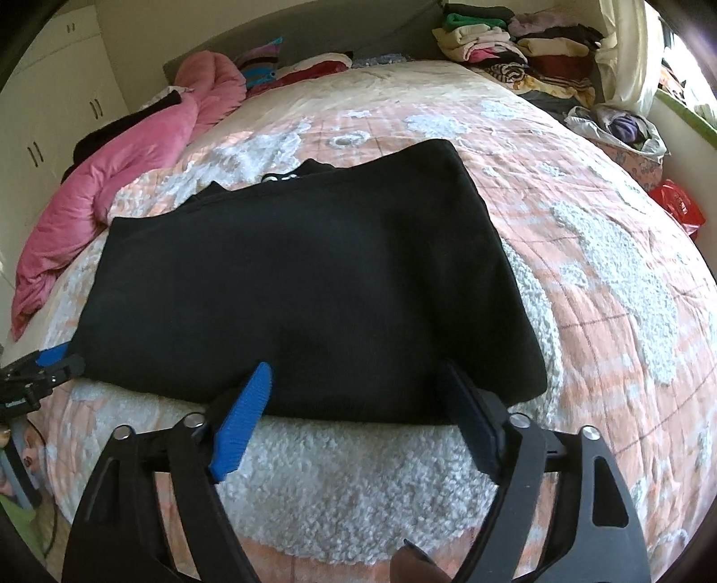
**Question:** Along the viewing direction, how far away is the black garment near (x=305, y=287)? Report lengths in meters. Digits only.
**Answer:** 0.151

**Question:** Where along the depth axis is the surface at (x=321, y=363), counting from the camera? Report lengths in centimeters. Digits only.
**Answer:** 12.8

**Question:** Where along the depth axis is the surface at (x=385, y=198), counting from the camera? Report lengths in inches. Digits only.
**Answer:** 7.5

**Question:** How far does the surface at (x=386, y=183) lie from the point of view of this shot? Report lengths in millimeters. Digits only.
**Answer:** 199

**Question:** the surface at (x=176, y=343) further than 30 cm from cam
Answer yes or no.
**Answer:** no

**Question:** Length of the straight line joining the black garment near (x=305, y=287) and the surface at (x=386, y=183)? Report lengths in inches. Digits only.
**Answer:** 4.2

